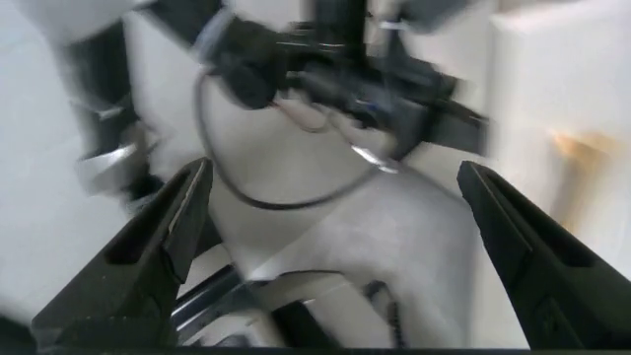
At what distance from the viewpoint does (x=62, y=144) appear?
59.0cm

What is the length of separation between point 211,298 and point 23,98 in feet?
1.531

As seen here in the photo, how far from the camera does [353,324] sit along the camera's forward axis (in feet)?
1.940

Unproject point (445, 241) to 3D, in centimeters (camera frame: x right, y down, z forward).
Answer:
(35.9, 17.9, 88.8)

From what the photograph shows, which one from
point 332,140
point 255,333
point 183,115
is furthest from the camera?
point 332,140

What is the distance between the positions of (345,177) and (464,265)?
16.86 inches

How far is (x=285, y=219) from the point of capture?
100.5 cm

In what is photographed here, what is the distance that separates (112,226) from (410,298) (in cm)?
72.5

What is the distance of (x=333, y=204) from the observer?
1.083 m

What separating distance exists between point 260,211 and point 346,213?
0.291 meters

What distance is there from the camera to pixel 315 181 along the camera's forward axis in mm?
995

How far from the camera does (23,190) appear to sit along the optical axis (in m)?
0.581

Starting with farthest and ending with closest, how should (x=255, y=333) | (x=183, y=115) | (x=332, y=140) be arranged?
(x=332, y=140)
(x=183, y=115)
(x=255, y=333)

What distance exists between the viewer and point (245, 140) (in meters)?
0.795

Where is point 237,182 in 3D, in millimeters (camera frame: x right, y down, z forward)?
(-203, 17, 842)

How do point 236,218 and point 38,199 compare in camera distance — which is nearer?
point 38,199

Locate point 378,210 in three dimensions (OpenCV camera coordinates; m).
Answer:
(0.201, 0.109, 1.027)

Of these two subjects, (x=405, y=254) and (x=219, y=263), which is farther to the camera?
(x=405, y=254)

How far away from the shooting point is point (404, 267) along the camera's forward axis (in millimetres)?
879

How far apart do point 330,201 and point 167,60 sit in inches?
25.14

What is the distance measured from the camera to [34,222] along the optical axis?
0.610 meters

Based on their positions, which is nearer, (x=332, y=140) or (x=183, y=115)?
(x=183, y=115)

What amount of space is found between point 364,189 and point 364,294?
18.70 inches
